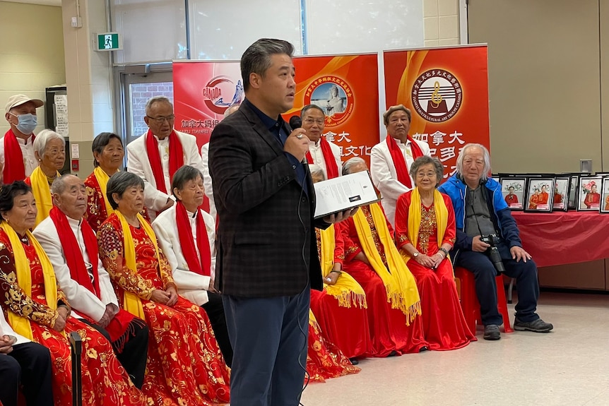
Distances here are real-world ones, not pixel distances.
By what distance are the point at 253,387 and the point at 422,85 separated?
445 centimetres

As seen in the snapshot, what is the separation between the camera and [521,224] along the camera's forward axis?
19.4 feet

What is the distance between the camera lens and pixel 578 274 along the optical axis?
6.45 meters

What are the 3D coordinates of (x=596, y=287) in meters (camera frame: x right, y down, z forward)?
(2.42, 0.70, 6.39)

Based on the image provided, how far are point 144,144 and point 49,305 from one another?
1.92m

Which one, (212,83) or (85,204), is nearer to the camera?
(85,204)

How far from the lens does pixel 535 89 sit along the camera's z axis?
6480 millimetres

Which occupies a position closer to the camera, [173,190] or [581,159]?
[173,190]

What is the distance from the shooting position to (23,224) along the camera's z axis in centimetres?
326

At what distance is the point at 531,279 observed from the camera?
5.23 metres

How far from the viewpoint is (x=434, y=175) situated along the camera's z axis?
5047 mm

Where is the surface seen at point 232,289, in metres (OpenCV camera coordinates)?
(-0.20, 0.24, 2.15)

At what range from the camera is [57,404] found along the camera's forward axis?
3102 mm

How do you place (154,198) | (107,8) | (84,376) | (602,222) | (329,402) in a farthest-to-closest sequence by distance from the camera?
(107,8) > (602,222) > (154,198) > (329,402) > (84,376)

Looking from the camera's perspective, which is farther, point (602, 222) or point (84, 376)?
point (602, 222)

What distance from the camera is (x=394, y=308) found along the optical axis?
470cm

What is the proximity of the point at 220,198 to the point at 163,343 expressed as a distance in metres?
1.73

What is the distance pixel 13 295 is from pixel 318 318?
71.2 inches

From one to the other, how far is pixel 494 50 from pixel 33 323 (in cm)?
474

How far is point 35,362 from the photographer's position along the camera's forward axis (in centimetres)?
302

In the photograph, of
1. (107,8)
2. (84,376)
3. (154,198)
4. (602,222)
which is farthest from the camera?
(107,8)

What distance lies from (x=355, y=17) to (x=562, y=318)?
3401 millimetres

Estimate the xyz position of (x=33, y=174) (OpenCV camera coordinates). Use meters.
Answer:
(-1.57, -0.16, 4.48)
